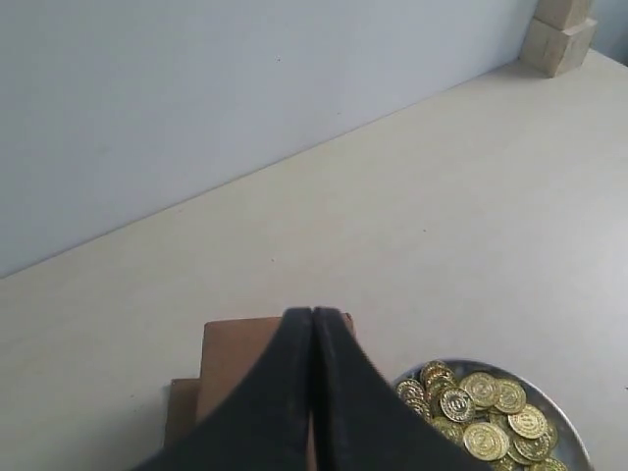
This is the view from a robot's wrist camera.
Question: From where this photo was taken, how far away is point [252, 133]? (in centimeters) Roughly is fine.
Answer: 67 cm

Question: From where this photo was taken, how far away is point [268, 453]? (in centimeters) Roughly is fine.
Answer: 6 cm

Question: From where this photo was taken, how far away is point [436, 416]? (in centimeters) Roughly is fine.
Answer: 47 cm

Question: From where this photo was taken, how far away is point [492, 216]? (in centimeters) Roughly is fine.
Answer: 65 cm

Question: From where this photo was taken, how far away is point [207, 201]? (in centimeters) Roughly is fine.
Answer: 68 cm

